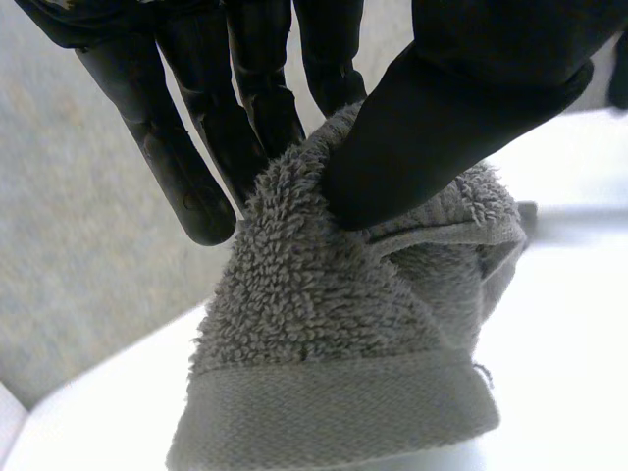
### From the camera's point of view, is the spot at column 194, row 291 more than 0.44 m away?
Yes.

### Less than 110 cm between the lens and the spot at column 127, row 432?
Yes.

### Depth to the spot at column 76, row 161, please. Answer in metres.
0.633

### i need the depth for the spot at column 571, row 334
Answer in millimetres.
417

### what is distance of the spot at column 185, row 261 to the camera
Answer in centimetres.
73.0

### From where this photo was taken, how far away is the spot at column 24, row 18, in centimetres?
57.4

